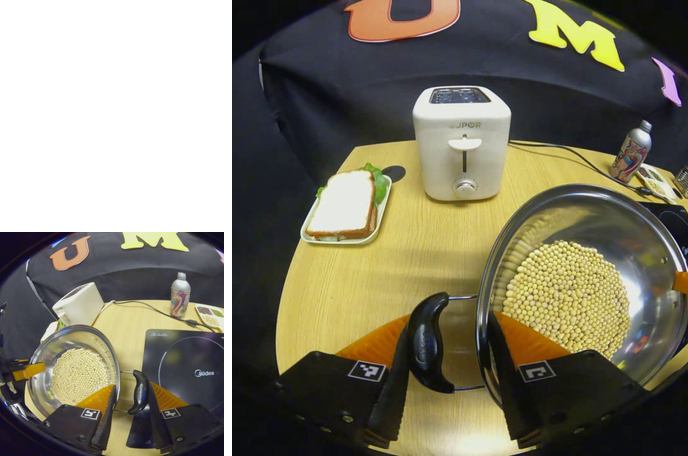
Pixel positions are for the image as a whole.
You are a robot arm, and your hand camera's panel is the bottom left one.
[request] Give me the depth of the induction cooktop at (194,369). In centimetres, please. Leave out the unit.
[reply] 15.0
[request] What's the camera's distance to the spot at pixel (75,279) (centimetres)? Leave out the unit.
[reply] 50.0
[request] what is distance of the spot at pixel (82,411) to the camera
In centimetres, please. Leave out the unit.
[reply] 6.5
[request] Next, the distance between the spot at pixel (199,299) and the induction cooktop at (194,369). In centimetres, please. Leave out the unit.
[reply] 55.7
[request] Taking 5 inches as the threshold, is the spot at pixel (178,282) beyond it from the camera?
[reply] yep
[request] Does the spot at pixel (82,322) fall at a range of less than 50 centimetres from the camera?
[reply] yep
